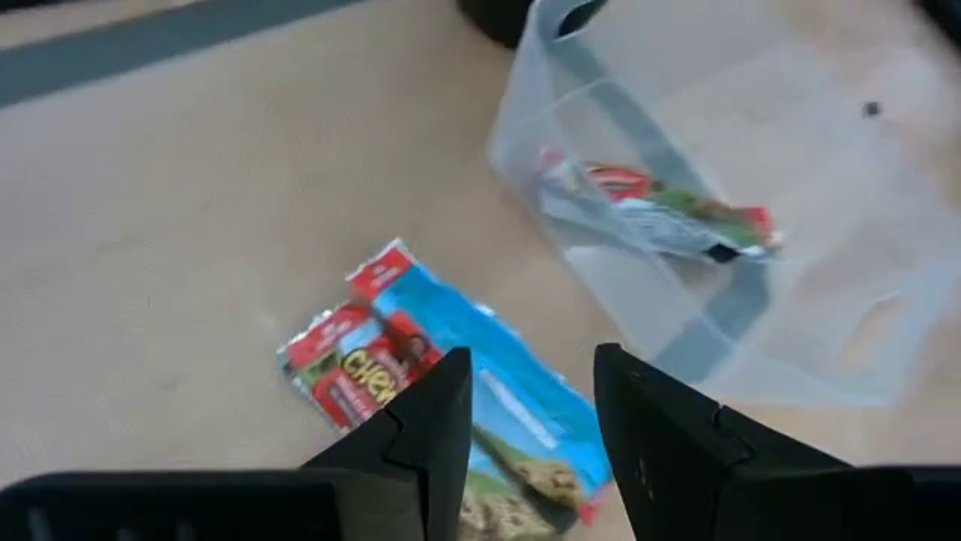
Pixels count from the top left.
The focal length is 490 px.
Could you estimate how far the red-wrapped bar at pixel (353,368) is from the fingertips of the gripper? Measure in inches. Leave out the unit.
3.8
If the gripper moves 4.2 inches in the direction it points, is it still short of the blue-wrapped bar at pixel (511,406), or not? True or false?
false
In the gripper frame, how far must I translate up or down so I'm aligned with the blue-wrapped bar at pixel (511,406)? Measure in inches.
down by 2.3
